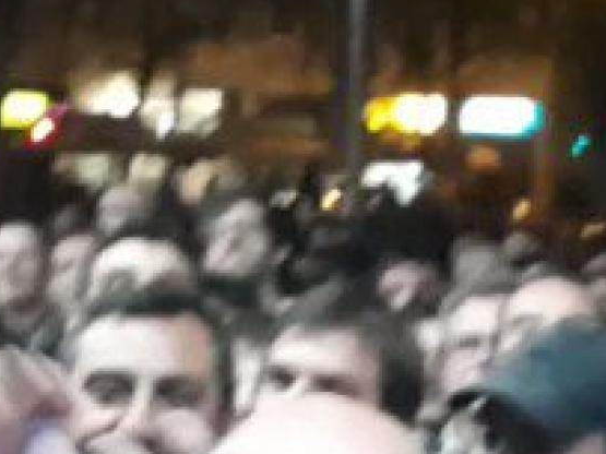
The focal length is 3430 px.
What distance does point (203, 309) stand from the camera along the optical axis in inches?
261

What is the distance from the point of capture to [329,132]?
92.4 feet

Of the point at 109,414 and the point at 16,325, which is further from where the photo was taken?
the point at 16,325

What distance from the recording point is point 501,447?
221 inches

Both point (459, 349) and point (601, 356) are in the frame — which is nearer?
point (601, 356)

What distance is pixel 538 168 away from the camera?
1237 inches

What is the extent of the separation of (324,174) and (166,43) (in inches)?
83.7

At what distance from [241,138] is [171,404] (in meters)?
21.9

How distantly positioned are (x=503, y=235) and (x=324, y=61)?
4249 millimetres

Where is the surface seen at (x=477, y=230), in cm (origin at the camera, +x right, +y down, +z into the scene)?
(109, 2, 2157)

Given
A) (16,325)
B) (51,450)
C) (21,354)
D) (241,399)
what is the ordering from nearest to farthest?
1. (51,450)
2. (21,354)
3. (241,399)
4. (16,325)

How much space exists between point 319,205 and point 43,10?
289 inches

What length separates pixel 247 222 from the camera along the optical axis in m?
11.3

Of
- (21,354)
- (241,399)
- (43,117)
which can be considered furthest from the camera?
(43,117)

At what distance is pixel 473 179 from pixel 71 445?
2551 centimetres

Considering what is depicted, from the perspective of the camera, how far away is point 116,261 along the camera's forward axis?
8.54 m

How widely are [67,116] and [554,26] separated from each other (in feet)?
19.5

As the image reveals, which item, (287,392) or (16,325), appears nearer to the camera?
(287,392)

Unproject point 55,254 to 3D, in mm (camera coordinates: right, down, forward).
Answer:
(-821, 92, 11362)

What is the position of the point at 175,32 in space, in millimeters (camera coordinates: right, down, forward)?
(-1014, -1546, 27258)

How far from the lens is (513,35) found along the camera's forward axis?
28.0 m

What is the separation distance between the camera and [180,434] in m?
3.69

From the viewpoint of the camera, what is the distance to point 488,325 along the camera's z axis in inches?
324
